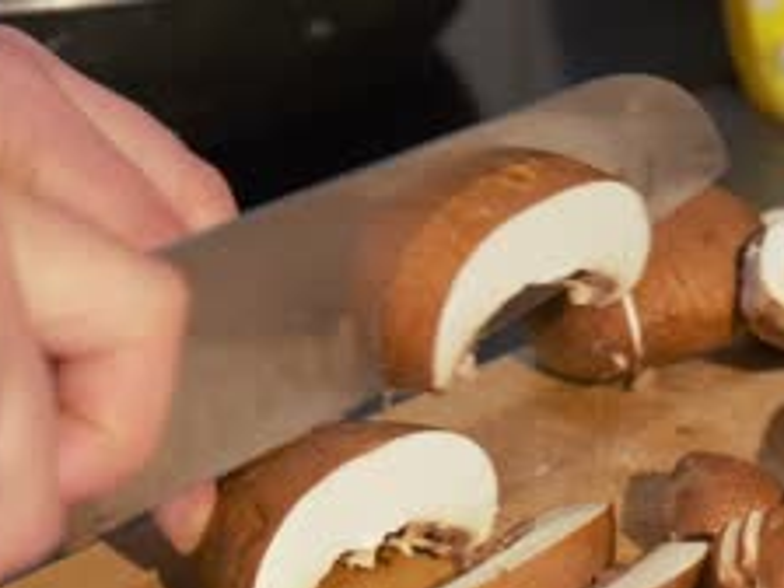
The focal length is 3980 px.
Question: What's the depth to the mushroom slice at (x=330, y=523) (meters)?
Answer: Its depth is about 0.81 m.

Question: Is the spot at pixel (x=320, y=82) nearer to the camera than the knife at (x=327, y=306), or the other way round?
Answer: I'd say the knife at (x=327, y=306).

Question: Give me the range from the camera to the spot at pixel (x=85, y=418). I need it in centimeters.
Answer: Around 68 cm.

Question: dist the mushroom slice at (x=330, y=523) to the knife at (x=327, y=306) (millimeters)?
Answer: They're about 45 mm apart.

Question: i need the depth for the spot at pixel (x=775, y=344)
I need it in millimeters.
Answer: I'd estimate 926 mm.

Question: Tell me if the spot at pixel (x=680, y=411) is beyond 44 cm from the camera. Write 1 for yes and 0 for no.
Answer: 1

